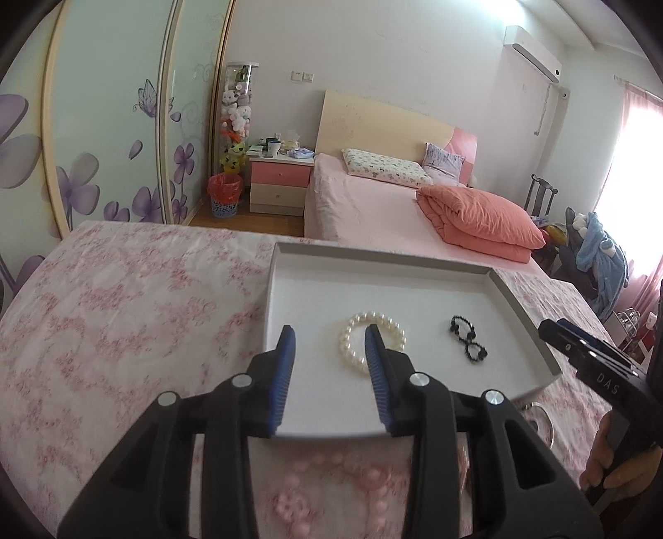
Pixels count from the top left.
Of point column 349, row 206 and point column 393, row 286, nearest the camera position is point column 393, row 286.
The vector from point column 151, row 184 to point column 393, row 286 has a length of 1.37 meters.
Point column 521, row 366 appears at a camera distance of 0.24 meters.
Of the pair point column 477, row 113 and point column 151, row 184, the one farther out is point column 477, row 113.
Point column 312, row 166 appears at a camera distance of 1.75 meters.
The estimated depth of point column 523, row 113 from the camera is 1.76 meters.
